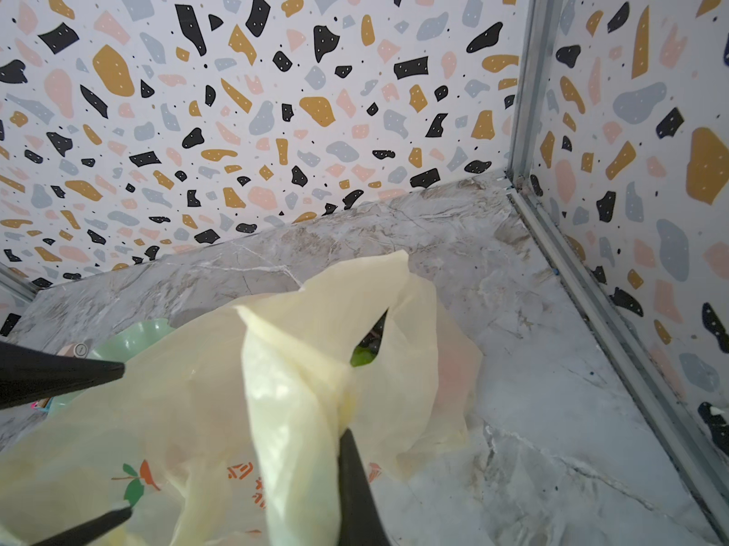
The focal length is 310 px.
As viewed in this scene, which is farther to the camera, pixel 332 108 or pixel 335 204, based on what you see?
pixel 335 204

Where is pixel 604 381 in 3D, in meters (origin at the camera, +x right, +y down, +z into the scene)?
(0.257, 0.110, 0.358)

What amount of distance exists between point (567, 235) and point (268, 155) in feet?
1.738

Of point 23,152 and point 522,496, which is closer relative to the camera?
point 522,496

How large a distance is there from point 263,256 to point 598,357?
538mm

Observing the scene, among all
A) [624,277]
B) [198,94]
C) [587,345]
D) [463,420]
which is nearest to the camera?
[463,420]

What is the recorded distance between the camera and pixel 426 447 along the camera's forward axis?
1.144 feet

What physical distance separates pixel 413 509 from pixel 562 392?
19.9cm

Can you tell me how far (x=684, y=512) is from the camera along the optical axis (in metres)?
0.287

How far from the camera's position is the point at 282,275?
1.842 ft

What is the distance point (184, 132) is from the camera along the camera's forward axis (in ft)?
1.694

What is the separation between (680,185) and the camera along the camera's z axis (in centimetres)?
33.9

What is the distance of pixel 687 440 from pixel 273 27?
66.2cm

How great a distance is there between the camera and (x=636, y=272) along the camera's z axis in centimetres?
41.4

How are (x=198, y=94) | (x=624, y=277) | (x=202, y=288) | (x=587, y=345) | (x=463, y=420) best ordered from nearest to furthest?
(x=463, y=420) < (x=587, y=345) < (x=624, y=277) < (x=198, y=94) < (x=202, y=288)

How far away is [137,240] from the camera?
26.35 inches

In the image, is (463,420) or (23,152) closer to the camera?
(463,420)

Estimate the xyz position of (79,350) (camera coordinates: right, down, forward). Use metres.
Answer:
(-0.567, 0.144, 0.554)

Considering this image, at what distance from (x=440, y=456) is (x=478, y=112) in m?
0.498

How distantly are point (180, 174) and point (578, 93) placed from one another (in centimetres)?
66.5

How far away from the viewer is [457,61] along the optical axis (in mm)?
484

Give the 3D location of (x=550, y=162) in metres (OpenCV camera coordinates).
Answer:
(0.303, -0.170, 0.535)

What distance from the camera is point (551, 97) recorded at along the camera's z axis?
497mm
